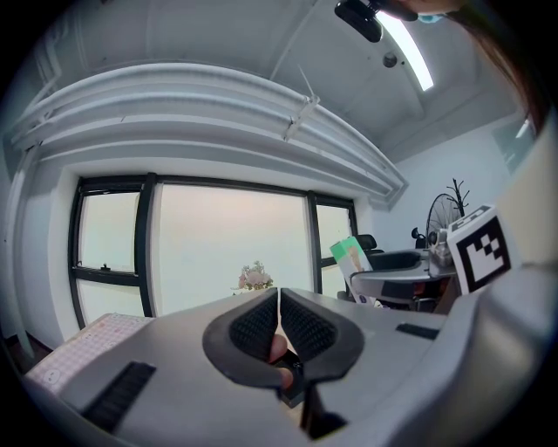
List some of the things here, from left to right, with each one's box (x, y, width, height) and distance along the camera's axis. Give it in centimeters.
- pink flower bouquet: [233, 261, 40, 30], 60.5 cm
- green white box: [330, 237, 46, 68], 17.0 cm
- black office chair: [355, 234, 29, 21], 127.9 cm

